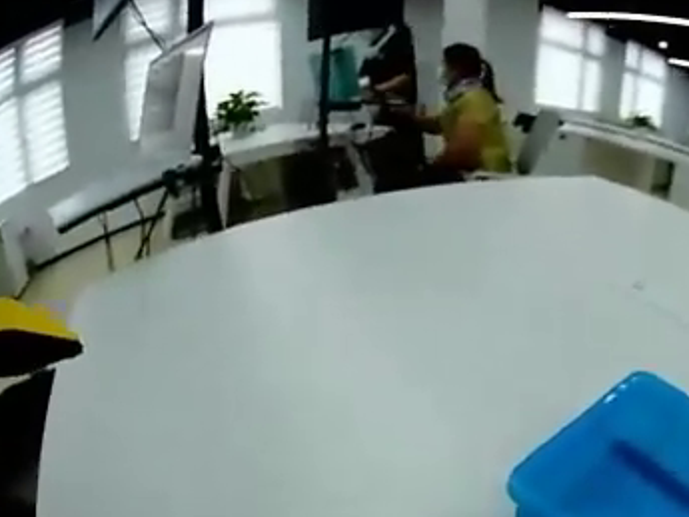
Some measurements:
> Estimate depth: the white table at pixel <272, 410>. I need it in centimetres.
Roughly 27.0 cm
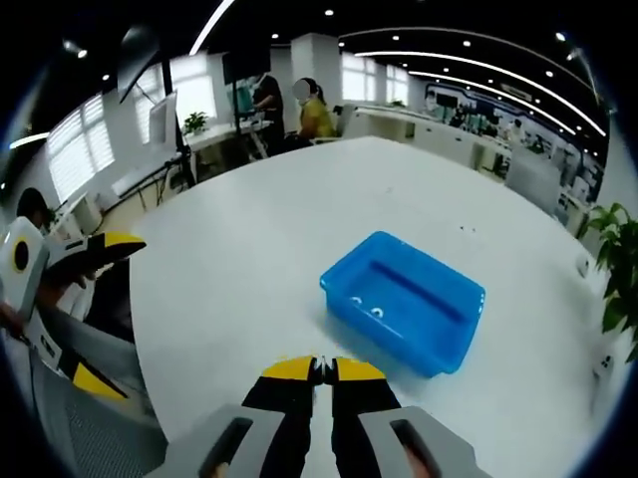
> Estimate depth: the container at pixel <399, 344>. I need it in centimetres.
Roughly 18.1 cm
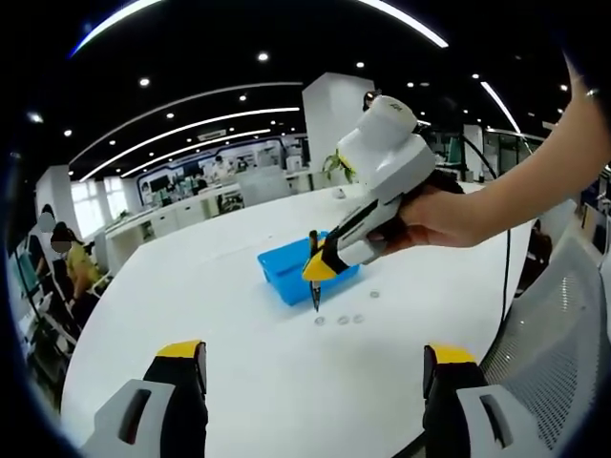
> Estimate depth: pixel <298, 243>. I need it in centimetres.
Roughly 42.2 cm
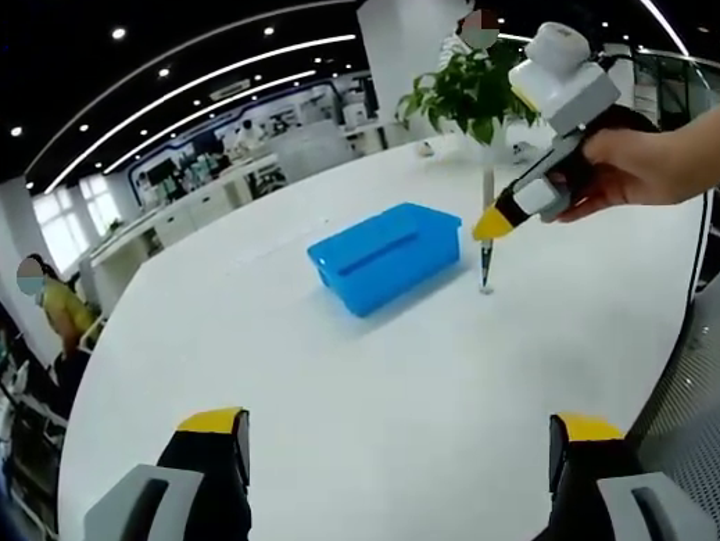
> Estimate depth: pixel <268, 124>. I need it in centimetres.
Roughly 458.5 cm
